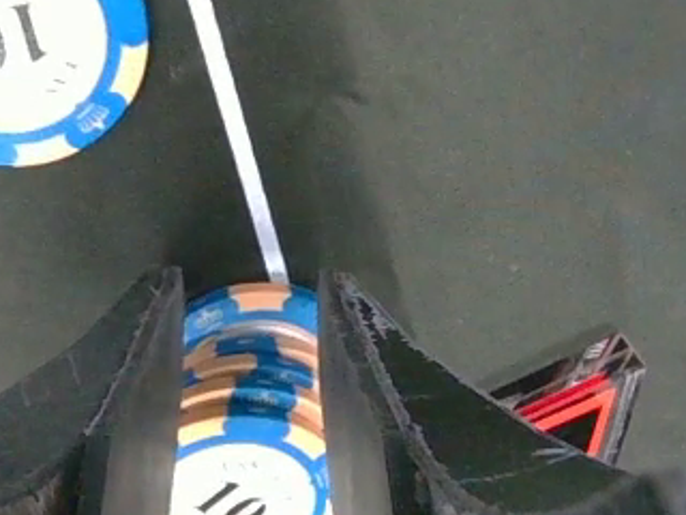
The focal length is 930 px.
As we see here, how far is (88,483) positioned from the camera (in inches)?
2.81

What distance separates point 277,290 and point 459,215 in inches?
1.28

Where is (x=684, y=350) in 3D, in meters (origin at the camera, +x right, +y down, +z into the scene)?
(0.063, 0.017, 0.183)

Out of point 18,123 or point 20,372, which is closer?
point 18,123

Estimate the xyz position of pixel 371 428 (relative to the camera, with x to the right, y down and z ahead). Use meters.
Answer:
(0.002, 0.016, 0.091)

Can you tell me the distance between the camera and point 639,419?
0.624ft

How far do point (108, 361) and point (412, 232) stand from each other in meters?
0.07

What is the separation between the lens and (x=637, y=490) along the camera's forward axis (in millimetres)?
41

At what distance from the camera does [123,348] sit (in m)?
0.11

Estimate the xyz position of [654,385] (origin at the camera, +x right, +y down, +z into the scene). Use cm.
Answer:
(5.9, 2.4, 18.6)

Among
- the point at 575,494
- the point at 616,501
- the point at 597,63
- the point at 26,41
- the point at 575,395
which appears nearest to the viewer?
the point at 616,501

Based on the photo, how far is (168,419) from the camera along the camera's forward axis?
4.82 inches

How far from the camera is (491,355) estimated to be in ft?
0.57

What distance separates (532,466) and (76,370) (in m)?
0.05

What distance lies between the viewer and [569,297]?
170 mm

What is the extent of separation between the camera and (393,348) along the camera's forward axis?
0.364 feet

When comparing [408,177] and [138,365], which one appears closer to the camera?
[138,365]

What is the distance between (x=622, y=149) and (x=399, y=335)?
6.2 cm

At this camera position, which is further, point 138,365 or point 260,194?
point 260,194

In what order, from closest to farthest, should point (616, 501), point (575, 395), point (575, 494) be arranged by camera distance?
1. point (616, 501)
2. point (575, 494)
3. point (575, 395)

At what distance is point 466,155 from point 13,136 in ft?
0.23

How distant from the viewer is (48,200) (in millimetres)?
140

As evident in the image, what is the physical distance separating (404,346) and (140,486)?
0.04 m
